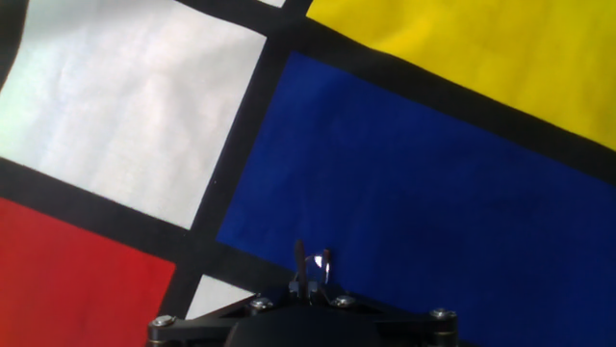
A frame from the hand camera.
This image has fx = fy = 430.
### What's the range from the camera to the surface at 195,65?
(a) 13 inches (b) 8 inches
(a)

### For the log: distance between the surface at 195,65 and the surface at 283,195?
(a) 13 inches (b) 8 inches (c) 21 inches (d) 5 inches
(d)

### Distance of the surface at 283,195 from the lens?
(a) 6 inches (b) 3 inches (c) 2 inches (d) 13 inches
(d)

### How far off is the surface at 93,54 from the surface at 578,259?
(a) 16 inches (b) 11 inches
(a)

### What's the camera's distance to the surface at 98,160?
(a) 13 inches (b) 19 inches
(a)

